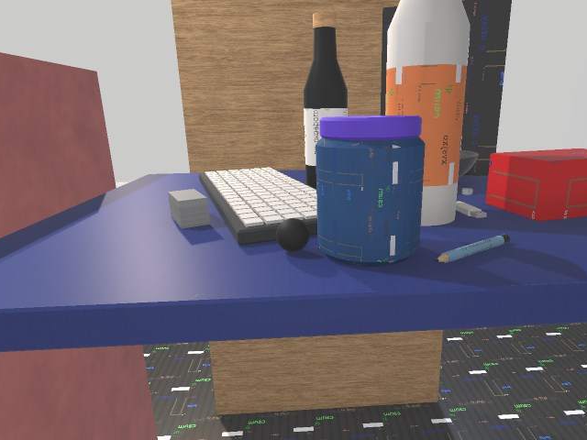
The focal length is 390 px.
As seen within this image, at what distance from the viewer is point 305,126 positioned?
52.4cm

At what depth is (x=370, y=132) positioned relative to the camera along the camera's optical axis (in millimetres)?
256

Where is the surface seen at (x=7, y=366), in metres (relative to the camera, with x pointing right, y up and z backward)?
(-0.345, -0.177, -0.495)

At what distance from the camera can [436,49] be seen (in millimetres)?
333

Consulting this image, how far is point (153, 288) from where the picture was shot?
10.51 inches

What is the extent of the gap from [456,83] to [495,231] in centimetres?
14.2

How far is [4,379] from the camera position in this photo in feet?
1.603

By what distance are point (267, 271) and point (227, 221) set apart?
0.125 meters

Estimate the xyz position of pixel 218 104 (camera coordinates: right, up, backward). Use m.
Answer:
(-0.197, 0.308, -1.051)

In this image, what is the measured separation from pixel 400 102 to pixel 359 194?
14.3 centimetres

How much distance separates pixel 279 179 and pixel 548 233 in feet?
1.145

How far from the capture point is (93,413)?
679 mm

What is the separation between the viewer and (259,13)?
0.989 metres

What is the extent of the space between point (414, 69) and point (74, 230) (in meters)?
0.368

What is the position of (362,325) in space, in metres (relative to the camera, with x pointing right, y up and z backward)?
(0.045, -0.069, -0.249)

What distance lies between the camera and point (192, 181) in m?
0.669

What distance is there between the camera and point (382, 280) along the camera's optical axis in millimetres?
262
